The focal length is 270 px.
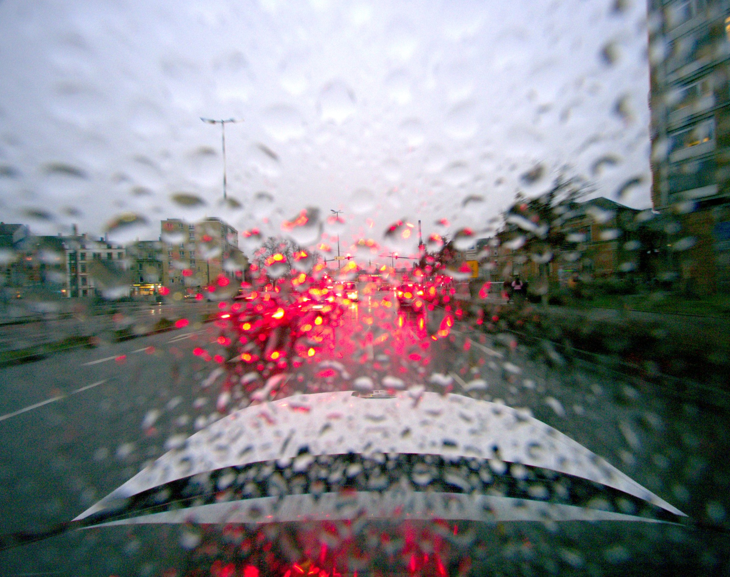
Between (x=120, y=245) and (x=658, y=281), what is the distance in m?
112

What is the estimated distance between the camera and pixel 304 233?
1500 inches

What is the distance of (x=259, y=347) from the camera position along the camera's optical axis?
6749 millimetres

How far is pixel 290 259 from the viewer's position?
3817 cm

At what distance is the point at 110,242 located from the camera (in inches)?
3033

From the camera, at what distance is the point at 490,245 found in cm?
1399

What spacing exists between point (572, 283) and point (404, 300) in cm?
999

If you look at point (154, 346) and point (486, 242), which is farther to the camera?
point (486, 242)

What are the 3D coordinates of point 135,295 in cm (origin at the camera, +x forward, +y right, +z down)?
(7832, -6734, 253)

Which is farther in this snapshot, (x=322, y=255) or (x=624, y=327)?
(x=322, y=255)

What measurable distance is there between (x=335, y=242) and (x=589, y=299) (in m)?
30.1

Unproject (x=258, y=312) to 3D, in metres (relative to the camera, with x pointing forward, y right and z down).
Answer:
(6.91, -2.83, 0.63)

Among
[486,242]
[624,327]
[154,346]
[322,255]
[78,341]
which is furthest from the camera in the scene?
[322,255]

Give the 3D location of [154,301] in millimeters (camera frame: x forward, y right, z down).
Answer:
(47921, -37883, 2556)

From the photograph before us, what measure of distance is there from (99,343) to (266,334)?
5.08 m

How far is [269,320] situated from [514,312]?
8466mm

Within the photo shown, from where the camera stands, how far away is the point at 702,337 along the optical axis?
432 cm

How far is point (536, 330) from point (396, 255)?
31.6 metres

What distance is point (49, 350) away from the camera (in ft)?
23.0

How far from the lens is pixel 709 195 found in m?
22.8

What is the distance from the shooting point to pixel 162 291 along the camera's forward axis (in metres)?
79.8

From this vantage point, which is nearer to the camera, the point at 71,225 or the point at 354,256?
the point at 71,225

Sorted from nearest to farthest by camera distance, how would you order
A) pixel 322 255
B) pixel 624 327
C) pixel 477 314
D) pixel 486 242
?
pixel 624 327 < pixel 477 314 < pixel 486 242 < pixel 322 255
